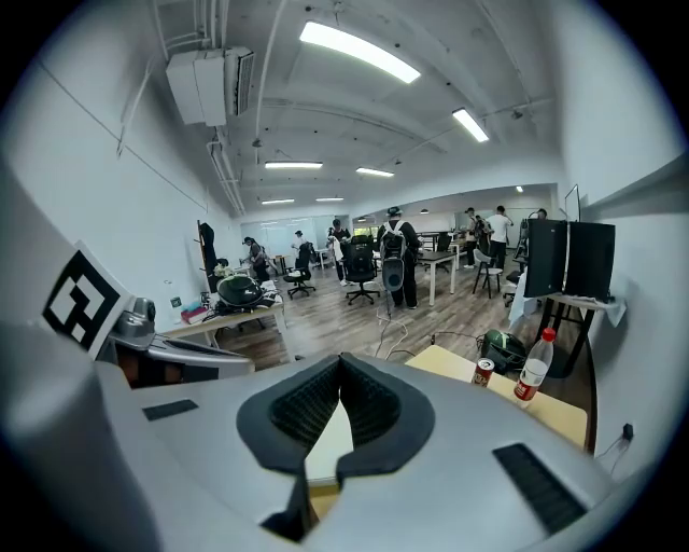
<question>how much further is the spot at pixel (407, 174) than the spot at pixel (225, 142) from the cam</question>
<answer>Around 2.99m.</answer>
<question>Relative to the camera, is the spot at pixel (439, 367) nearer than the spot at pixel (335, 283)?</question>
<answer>Yes.</answer>
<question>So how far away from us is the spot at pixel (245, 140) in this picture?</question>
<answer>Around 2.77m.</answer>
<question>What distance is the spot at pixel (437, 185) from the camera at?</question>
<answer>Around 4.06m.</answer>
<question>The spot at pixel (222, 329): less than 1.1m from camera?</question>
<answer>No.</answer>
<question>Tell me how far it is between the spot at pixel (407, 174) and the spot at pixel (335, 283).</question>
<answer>Around 4.31m.</answer>
